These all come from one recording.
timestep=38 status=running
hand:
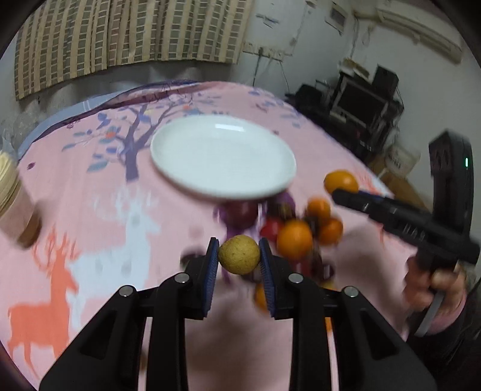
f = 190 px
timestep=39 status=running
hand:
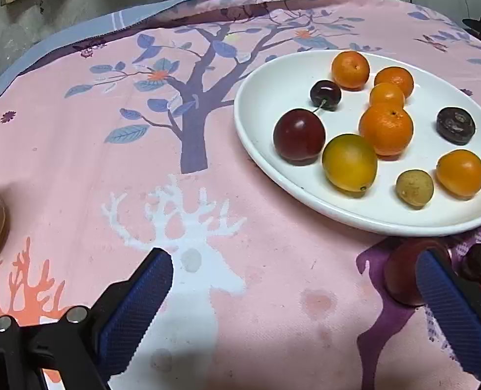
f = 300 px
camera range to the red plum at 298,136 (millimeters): 207
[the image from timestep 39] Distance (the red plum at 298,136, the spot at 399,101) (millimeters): 122
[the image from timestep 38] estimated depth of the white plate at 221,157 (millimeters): 333
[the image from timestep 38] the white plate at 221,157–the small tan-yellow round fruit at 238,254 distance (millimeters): 249
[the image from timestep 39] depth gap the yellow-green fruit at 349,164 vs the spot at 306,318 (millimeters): 26
